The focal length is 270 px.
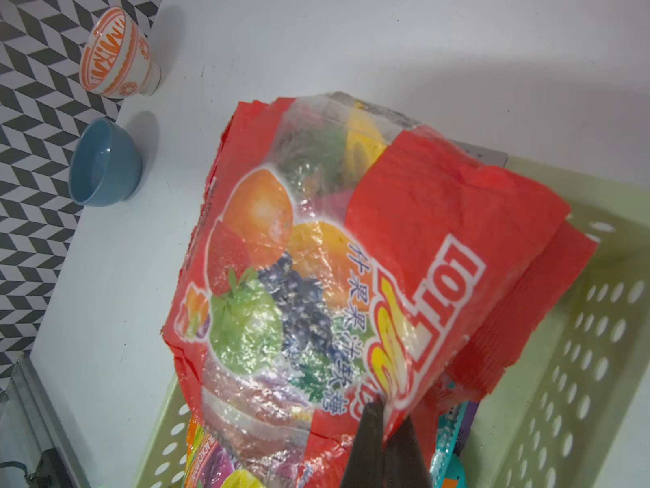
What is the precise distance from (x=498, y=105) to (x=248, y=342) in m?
0.22

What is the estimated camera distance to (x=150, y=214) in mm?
423

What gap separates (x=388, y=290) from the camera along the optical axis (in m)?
0.08

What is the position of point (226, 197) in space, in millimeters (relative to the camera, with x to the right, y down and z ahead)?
(-42, -19, 129)

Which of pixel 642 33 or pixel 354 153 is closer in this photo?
pixel 354 153

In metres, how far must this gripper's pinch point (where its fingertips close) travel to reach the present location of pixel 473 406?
0.11

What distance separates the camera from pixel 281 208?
0.11 m

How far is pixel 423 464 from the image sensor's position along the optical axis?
60 mm

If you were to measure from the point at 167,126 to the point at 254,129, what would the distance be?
380 millimetres

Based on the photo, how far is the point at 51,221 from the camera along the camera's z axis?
0.52 meters

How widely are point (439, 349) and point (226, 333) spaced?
0.09 metres

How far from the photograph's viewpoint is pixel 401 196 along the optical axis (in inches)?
3.17

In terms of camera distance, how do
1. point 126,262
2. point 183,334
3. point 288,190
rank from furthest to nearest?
point 126,262 → point 183,334 → point 288,190

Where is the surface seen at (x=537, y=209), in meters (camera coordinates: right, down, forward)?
(0.057, -0.009, 0.066)

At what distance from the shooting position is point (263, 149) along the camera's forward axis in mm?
120

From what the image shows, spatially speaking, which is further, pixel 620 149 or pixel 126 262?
pixel 126 262

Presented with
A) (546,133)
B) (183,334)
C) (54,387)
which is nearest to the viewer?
(183,334)

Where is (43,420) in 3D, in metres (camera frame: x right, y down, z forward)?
(-0.412, 0.245, 0.466)

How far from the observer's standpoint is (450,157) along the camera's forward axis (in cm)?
8.2

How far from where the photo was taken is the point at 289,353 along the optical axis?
9.9 centimetres

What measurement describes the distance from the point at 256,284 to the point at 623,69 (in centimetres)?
25.3

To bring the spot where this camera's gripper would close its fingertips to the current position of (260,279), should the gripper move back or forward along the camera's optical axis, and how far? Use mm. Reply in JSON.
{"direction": "forward", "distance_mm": 20}

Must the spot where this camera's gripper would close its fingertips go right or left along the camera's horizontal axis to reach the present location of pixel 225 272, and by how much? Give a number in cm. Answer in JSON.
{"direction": "left", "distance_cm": 6.0}

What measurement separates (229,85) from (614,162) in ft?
1.31

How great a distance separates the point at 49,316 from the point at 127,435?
0.31 meters

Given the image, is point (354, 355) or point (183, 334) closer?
point (354, 355)

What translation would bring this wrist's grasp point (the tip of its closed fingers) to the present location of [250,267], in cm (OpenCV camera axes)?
(-4.8, -4.5, 2.4)
